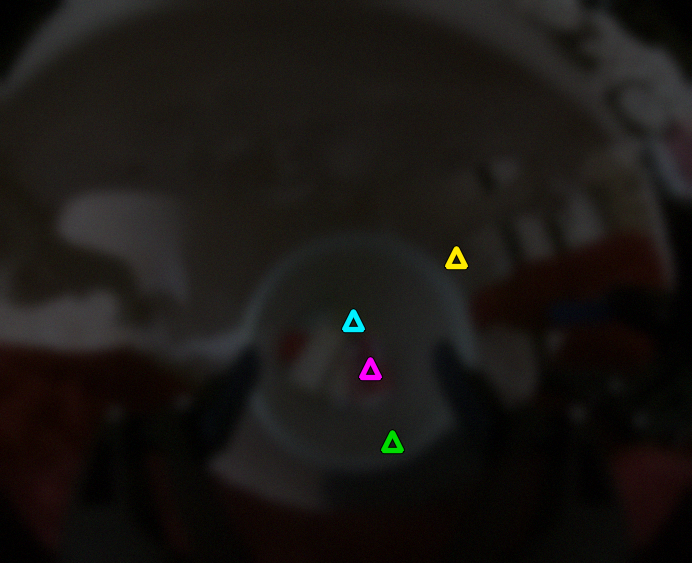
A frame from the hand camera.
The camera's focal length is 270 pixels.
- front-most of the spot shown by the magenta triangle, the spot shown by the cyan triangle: the spot shown by the magenta triangle
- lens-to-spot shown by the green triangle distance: 246 mm
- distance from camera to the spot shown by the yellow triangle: 598 mm
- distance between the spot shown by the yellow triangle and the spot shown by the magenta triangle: 374 mm
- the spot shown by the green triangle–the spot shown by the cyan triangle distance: 228 mm
